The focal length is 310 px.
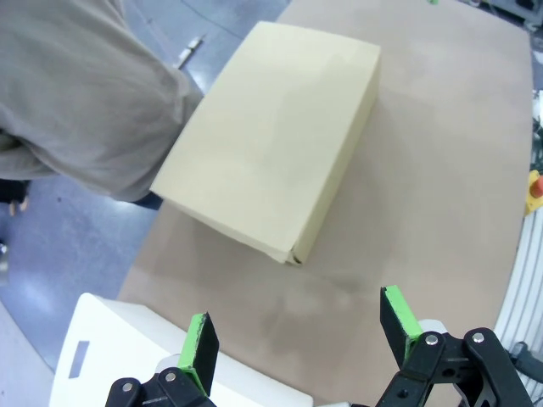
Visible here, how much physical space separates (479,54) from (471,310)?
20.40 inches

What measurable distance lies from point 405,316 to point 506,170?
0.494 meters

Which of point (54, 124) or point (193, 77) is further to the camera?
point (193, 77)

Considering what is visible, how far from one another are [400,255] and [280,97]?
288mm

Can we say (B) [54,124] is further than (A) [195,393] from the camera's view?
Yes

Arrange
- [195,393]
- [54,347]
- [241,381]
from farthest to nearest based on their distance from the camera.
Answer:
[54,347], [241,381], [195,393]

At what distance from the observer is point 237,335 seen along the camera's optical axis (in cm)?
44.8

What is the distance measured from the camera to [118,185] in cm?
66.1

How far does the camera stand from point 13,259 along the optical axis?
1.922 meters

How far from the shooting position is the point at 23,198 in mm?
2017

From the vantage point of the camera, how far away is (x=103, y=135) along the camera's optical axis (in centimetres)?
52.8

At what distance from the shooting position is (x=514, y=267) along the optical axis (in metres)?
0.485

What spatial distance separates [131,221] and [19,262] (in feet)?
4.198

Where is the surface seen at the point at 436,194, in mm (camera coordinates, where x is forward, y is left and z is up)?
(444, -262, 22)

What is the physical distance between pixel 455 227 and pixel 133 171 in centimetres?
65.0

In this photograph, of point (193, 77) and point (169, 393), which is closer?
point (169, 393)

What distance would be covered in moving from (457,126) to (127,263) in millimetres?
1713

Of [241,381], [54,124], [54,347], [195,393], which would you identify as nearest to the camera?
[195,393]

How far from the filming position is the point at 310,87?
1.324 ft

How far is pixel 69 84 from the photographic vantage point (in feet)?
1.341

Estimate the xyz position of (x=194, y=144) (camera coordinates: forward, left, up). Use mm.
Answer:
(411, 106, 88)

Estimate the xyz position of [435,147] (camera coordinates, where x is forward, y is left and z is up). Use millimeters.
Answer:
(465, -277, 102)

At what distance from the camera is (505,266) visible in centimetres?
38.7
